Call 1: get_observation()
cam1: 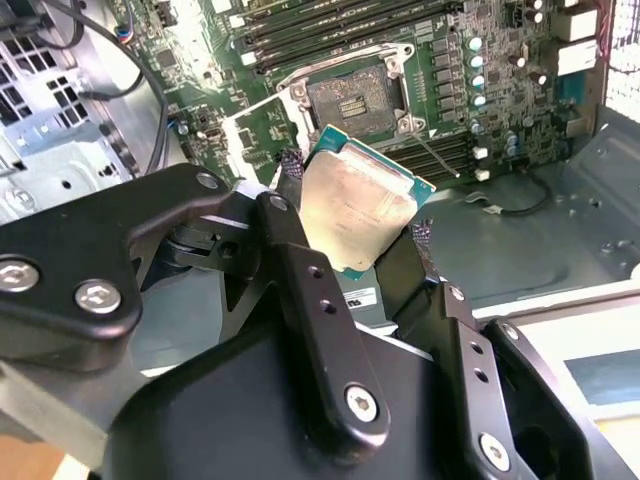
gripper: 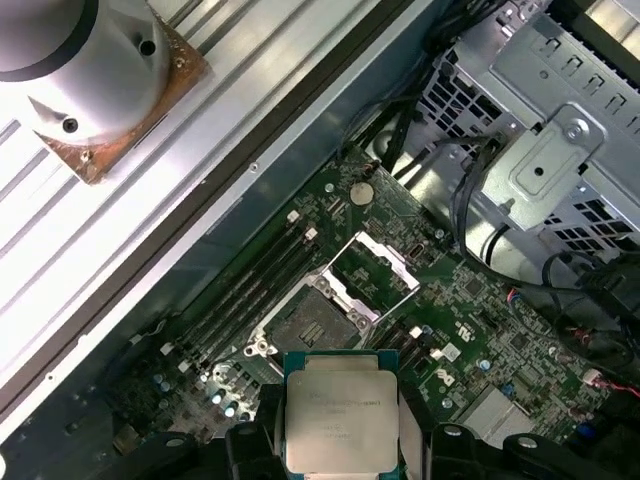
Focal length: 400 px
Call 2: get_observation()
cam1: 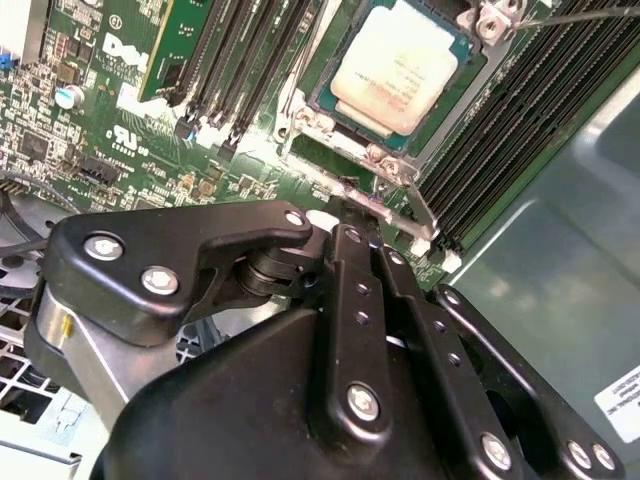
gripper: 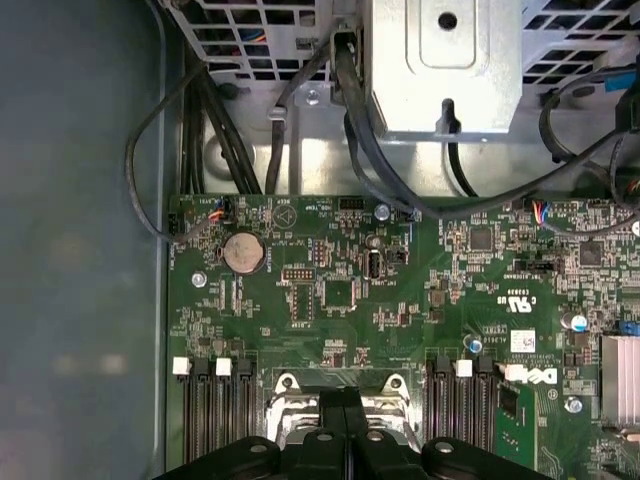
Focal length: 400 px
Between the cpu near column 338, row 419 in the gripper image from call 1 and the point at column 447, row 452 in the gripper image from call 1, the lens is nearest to the point at column 447, row 452 in the gripper image from call 1.
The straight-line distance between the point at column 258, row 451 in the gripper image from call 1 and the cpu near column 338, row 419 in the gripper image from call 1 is 5.6cm.
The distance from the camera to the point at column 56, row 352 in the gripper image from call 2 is 12.1cm.
